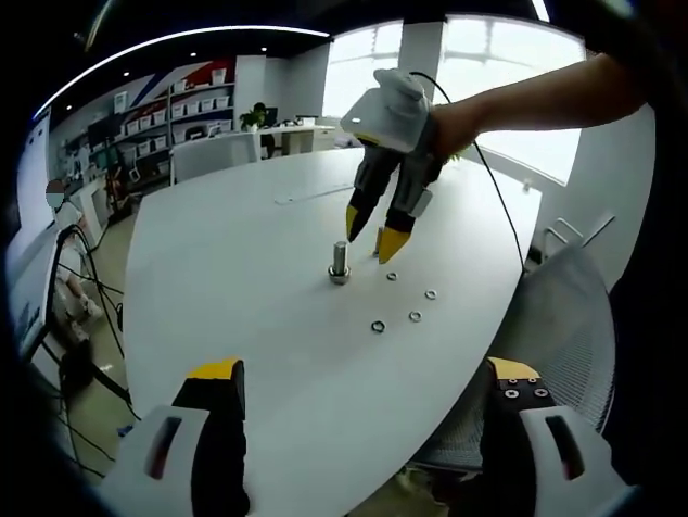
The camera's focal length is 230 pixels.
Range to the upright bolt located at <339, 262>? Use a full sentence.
The depth at the upright bolt located at <339, 262> is 345 millimeters.
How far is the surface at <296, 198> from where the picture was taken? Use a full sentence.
The camera is separated from the surface at <296, 198> by 645 millimeters.
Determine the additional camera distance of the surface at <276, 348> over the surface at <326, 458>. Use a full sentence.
From the viewpoint, the surface at <276, 348> is farther than the surface at <326, 458> by approximately 103 millimeters.
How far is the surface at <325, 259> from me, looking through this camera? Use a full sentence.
From the viewpoint of this photo, the surface at <325, 259> is 412 millimeters away.
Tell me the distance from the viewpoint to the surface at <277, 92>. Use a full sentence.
From the viewpoint of this photo, the surface at <277, 92> is 3996 millimeters away.
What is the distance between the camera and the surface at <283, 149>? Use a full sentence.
In camera coordinates, the surface at <283, 149> has a depth of 3329 millimeters.
